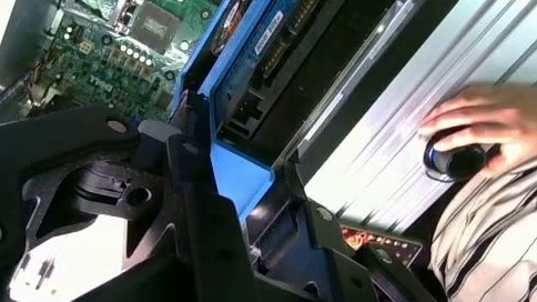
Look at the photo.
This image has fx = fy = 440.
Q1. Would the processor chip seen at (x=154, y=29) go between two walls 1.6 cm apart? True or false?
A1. false

